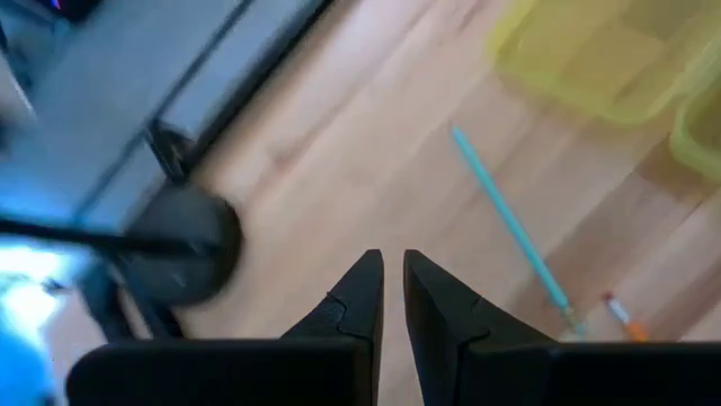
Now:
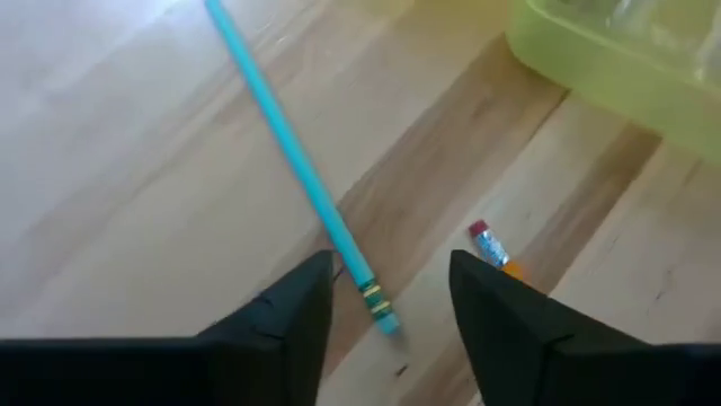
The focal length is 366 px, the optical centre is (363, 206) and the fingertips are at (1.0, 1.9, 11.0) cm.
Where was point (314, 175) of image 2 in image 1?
[528, 240]
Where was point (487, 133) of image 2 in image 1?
[648, 216]
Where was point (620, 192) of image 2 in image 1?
out of view
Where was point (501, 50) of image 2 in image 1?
[663, 152]
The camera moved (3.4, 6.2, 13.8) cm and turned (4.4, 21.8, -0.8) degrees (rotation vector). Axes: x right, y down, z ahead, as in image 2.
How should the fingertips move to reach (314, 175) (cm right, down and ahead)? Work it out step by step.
Match in image 1: (528, 240)
Lens distortion: small
With the camera's turn undone = (528, 240) rotated by (-4.4, -21.8, 0.8) degrees = (379, 266)
Parallax in y = 266 - 175 = 91 px
Pixels from centre = 266 - 206 = 60 px
Depth = (focal length * move down - pixels from centre * move ahead) / parallax = (366 * 6.2 - 60 * 13.8) / 91 = (2269.2 - 828) / 91 = 1441.2 / 91 = 15.8 cm
Right of the camera = (x - centre x) * depth / focal length = (314 - 363) * 15.8 / 366 = -2.1 cm
Down from the camera = (y - centre y) * depth / focal length = (175 - 206) * 15.8 / 366 = -1.3 cm
From the fingertips = (right, down, depth) - fingertips = (-2.1, -1.3, 15.8) - (1.0, 1.9, 11.0) = (-3.1, -3.2, 4.8) cm
Between the fingers? no
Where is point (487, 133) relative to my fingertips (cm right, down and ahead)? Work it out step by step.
Match in image 1: (648, 216)
Lens distortion: small
With the camera's turn undone = (648, 216) rotated by (-4.4, -21.8, 0.8) degrees = (469, 243)
Parallax in y = 243 - 133 = 110 px
Pixels from centre = 243 - 206 = 37 px
Depth = (focal length * move down - pixels from centre * move ahead) / parallax = (366 * 6.2 - 37 * 13.8) / 110 = (2269.2 - 510.6) / 110 = 1758.6 / 110 = 16.0 cm
Right of the camera = (x - centre x) * depth / focal length = (487 - 363) * 16.0 / 366 = 5.4 cm
Down from the camera = (y - centre y) * depth / focal length = (133 - 206) * 16.0 / 366 = -3.2 cm
From the fingertips = (right, down, depth) - fingertips = (5.4, -3.2, 16.0) - (1.0, 1.9, 11.0) = (4.4, -5.1, 5.0) cm
Between the fingers? no
